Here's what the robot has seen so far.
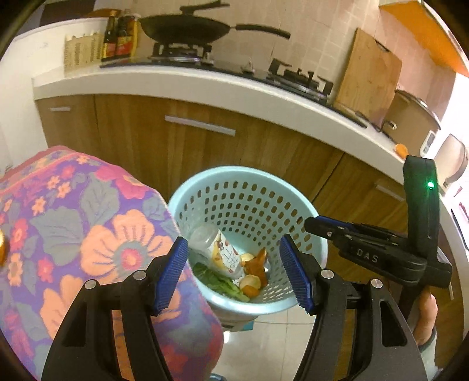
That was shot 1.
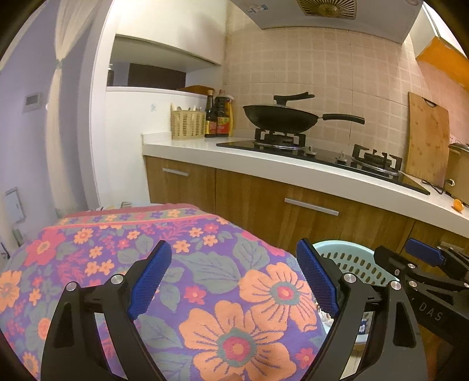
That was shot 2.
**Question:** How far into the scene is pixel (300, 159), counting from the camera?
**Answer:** 47.2 centimeters

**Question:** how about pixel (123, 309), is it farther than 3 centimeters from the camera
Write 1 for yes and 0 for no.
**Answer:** 1

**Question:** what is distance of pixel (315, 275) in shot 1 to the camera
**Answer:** 7.4 centimeters

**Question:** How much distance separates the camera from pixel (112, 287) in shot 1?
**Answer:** 6.1 centimeters

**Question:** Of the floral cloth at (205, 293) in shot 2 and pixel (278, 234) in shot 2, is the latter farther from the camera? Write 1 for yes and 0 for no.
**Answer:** 1

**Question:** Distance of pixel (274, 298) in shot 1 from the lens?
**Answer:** 24.0 centimeters

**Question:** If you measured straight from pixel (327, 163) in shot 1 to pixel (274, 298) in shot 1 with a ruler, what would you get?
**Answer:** 28.3 centimeters

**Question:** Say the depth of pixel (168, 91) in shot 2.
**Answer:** 71.9 centimeters

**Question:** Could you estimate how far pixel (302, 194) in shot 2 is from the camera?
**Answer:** 42.5 centimeters

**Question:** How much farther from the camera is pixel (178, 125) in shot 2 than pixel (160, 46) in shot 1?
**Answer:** 32.2 centimeters

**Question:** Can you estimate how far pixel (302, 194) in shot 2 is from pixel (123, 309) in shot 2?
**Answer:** 43.3 centimeters

